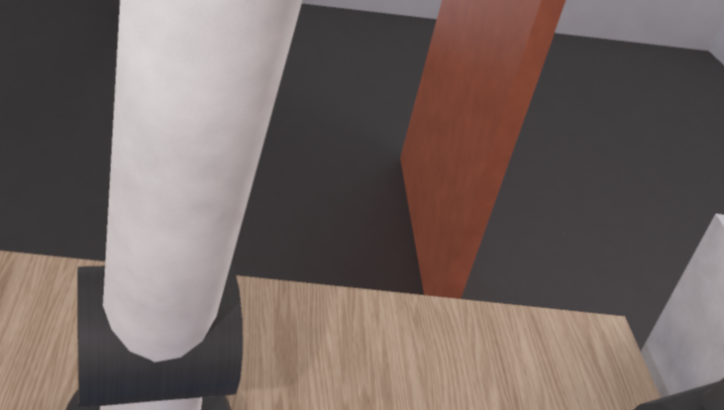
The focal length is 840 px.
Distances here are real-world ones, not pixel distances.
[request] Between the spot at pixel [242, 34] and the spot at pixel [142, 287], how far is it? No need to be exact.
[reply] Best guess: 21 centimetres.
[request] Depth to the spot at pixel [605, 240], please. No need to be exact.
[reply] I'd estimate 270 centimetres.
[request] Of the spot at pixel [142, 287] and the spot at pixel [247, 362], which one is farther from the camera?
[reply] The spot at pixel [247, 362] sits farther back.
